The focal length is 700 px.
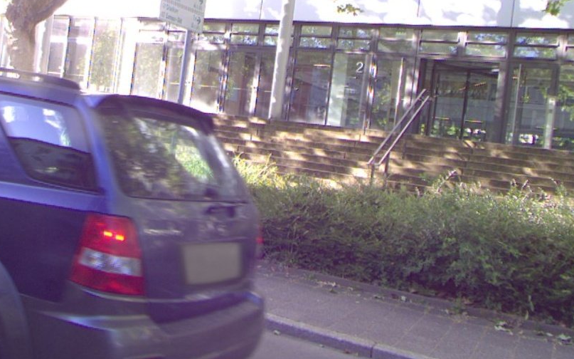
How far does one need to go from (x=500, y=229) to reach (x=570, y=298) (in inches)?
41.7

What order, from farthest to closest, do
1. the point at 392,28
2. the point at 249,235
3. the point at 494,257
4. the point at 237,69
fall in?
the point at 237,69 → the point at 392,28 → the point at 494,257 → the point at 249,235

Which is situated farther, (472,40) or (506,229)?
(472,40)

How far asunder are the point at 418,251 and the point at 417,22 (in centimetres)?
1407

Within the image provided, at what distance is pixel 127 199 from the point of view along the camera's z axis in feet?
9.32

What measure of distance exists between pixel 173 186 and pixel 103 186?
304mm

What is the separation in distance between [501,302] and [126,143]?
5937mm

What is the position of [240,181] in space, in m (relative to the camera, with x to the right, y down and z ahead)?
(-0.25, 0.01, 3.61)

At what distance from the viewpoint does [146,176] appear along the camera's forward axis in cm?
293

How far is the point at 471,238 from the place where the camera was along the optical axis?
8200mm

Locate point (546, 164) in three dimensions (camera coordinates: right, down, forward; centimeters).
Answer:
(517, -33, 1546)

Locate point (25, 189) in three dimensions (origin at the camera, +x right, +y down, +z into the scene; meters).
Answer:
(-1.14, 0.05, 2.93)

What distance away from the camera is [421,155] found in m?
16.0

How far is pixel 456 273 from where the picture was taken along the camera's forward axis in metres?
8.05

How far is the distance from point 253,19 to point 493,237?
1618cm

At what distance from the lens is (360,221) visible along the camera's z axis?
8.97m

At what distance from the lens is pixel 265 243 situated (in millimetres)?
3719

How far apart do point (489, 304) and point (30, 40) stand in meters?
8.21

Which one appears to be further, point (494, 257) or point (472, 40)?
point (472, 40)

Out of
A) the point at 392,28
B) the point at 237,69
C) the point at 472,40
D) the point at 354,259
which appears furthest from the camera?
the point at 237,69

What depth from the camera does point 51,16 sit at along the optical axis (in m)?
11.3

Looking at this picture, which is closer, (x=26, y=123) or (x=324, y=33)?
(x=26, y=123)

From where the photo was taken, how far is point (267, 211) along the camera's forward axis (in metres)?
3.85
